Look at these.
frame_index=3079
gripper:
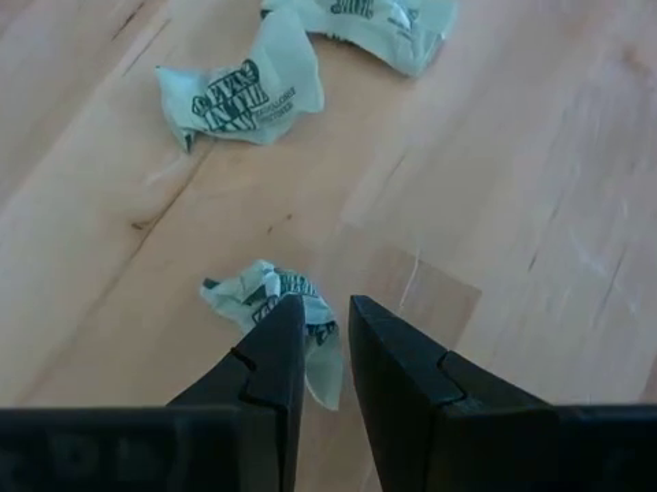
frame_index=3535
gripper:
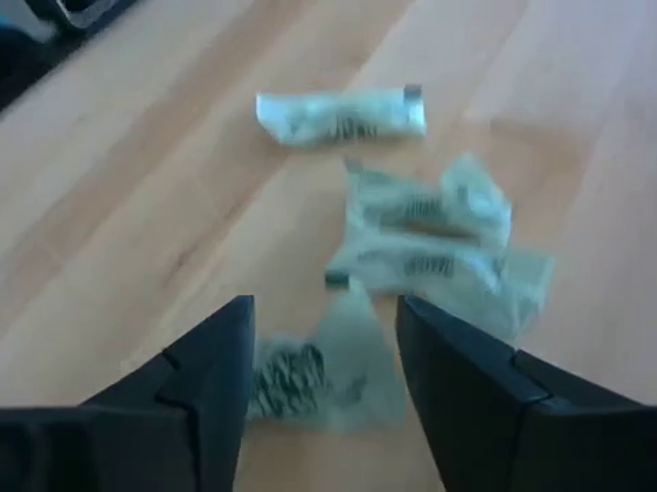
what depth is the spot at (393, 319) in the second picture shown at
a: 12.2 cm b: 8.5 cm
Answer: a: 12.2 cm
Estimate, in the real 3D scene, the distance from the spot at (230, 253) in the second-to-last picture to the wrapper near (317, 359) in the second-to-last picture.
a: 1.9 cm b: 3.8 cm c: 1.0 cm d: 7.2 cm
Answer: b: 3.8 cm
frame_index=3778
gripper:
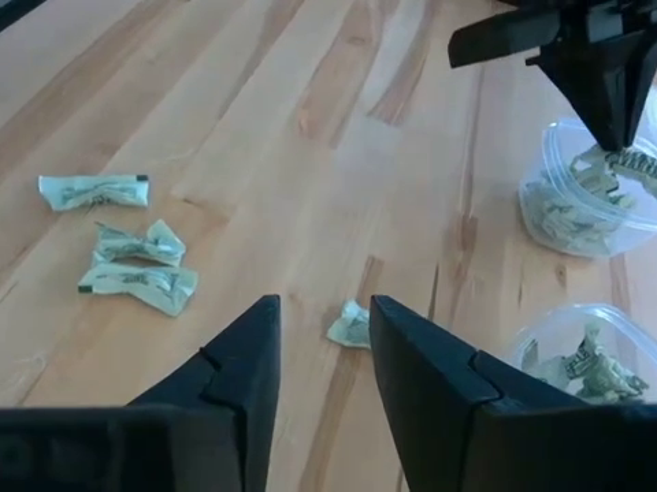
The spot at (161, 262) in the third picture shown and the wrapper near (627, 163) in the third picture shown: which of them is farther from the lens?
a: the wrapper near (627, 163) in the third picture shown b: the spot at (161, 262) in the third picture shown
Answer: a: the wrapper near (627, 163) in the third picture shown
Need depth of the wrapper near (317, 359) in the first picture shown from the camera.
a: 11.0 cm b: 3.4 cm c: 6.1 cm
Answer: a: 11.0 cm
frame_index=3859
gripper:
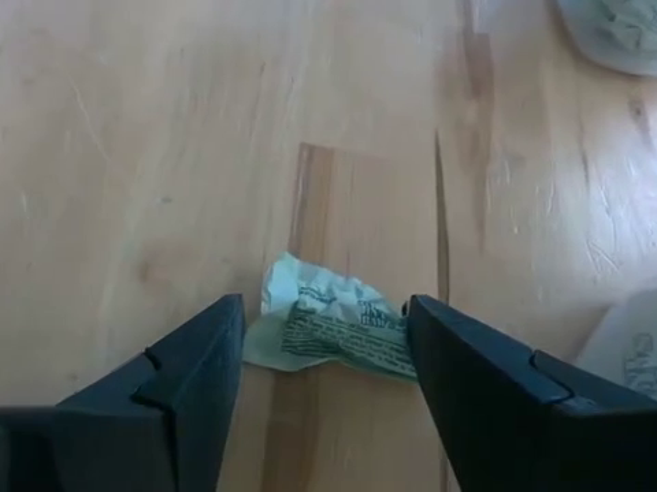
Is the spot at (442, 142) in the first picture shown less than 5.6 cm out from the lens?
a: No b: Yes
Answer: a: No
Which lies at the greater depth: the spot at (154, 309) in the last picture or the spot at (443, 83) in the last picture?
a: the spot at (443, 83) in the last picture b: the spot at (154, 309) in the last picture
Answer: a: the spot at (443, 83) in the last picture
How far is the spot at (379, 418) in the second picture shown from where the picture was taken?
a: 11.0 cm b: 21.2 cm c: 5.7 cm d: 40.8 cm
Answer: a: 11.0 cm
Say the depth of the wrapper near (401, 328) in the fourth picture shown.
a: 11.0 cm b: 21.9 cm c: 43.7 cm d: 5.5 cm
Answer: a: 11.0 cm
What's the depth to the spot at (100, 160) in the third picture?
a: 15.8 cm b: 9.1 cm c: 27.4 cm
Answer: c: 27.4 cm
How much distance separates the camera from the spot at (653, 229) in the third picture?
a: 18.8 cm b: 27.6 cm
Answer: b: 27.6 cm
